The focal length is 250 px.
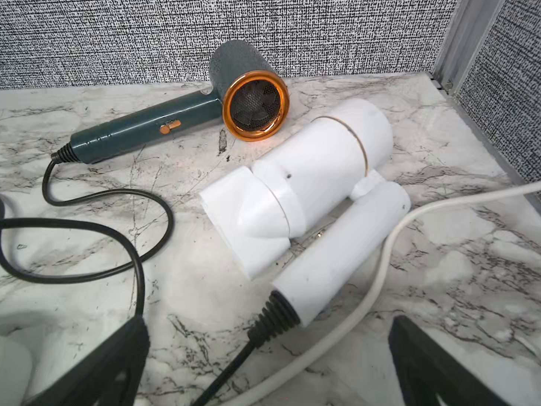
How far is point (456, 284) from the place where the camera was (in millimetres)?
178

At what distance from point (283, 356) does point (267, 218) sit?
0.08 meters

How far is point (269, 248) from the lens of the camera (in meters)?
0.17

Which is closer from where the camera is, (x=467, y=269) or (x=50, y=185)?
(x=467, y=269)

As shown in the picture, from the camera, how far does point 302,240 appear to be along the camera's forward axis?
205mm

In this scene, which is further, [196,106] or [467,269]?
[196,106]

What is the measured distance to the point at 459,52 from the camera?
328mm

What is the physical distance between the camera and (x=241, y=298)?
182mm

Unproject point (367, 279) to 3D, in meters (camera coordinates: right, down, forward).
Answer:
(0.069, 0.051, 0.182)

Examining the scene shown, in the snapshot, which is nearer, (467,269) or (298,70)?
(467,269)

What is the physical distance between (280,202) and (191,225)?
0.10m

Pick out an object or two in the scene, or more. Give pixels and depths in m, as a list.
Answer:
- white dryer (308, 195): 0.167 m

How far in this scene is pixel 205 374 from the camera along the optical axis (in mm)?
156

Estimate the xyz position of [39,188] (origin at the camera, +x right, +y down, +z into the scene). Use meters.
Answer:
(-0.248, -0.015, 0.267)

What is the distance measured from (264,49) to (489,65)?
0.31m

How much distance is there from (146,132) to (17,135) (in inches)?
8.35

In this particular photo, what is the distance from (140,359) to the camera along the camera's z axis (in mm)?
94

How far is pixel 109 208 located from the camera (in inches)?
9.63
